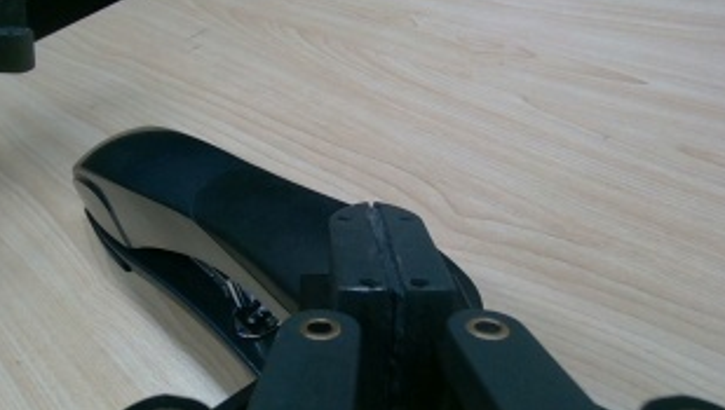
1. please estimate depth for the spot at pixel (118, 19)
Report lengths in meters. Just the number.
0.485
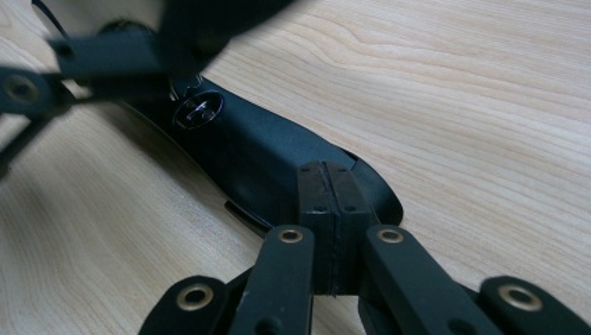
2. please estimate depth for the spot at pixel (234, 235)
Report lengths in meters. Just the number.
0.129
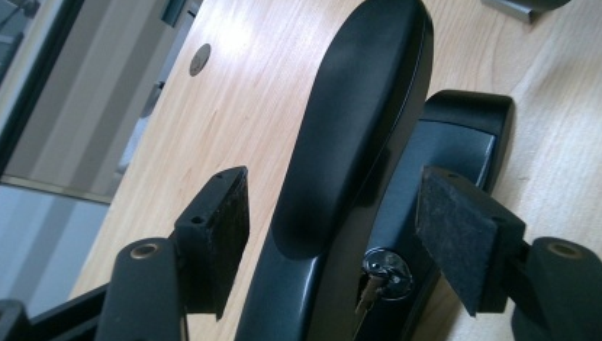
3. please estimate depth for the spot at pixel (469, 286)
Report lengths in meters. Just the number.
0.076
